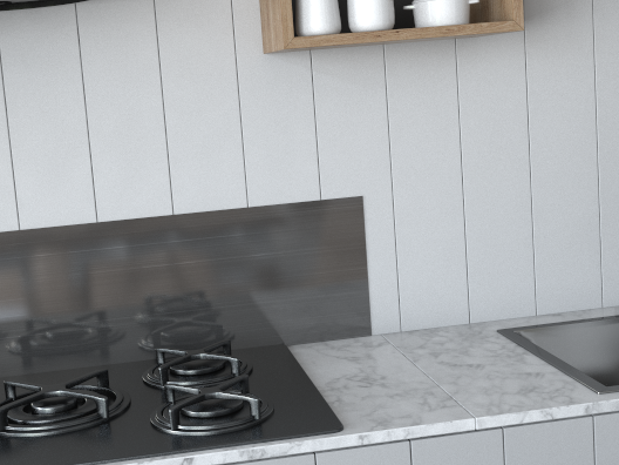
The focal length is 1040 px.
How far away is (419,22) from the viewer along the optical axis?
1.94m

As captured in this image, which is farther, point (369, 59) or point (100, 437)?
point (369, 59)

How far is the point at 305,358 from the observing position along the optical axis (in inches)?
81.3

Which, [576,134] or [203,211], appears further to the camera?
[576,134]

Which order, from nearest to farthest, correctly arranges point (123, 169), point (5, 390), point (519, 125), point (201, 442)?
1. point (201, 442)
2. point (5, 390)
3. point (123, 169)
4. point (519, 125)

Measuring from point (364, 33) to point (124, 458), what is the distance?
33.4 inches

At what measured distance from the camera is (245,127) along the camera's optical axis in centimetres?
209

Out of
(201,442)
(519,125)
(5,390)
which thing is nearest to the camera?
(201,442)

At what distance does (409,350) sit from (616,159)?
0.63m

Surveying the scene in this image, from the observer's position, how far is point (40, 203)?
6.67 ft

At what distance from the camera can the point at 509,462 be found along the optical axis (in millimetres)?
1677

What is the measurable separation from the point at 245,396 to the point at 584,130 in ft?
3.28

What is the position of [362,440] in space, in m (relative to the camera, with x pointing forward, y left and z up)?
(1.62, -0.08, -0.32)

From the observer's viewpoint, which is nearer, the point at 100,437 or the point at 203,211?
the point at 100,437

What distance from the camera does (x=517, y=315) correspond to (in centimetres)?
226

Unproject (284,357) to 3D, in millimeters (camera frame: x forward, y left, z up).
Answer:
(2063, 50, -248)

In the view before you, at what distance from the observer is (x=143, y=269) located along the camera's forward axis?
2089 millimetres

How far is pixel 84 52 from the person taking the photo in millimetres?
2010

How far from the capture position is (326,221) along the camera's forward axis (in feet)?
7.05

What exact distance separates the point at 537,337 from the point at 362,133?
0.55m

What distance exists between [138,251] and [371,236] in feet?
1.58

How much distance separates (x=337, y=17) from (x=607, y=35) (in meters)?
0.68

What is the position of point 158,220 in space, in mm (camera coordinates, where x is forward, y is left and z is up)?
(2082, 305, 25)
